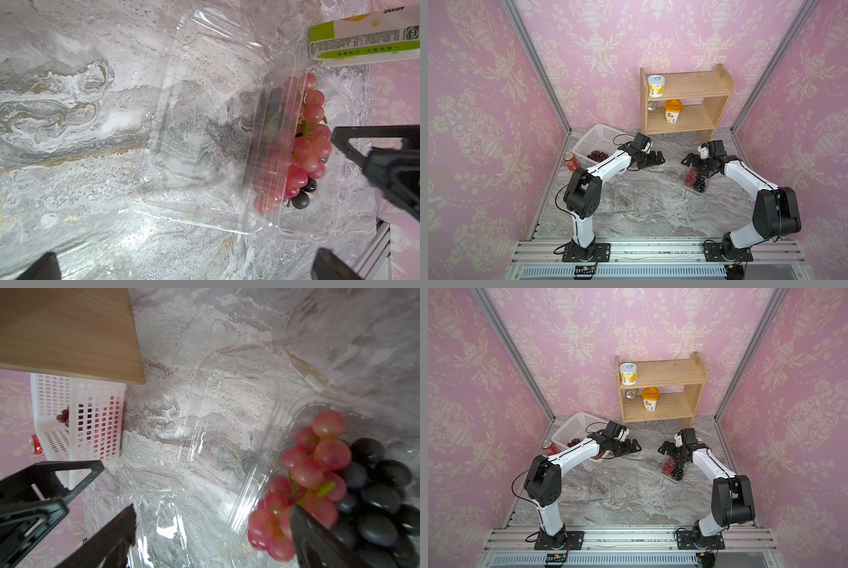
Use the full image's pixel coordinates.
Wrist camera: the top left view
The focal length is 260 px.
To point right at the green-and-white carton near column 380, row 41, I need to shift 22.0 centimetres to the right and 2.7 centimetres up.
The photo places the green-and-white carton near column 380, row 41 at a depth of 29.3 centimetres.
